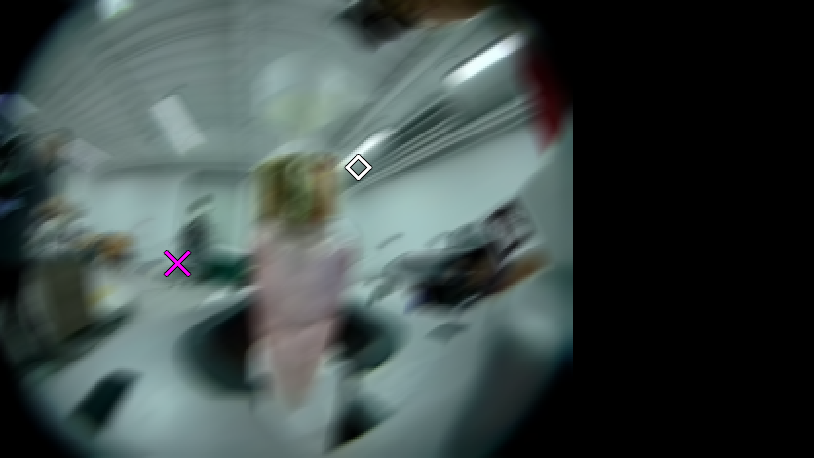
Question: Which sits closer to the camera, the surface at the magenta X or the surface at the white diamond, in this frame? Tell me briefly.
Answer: The surface at the magenta X is in front.

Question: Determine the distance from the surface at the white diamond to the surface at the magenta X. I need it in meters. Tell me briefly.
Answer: Close to 5.02m.

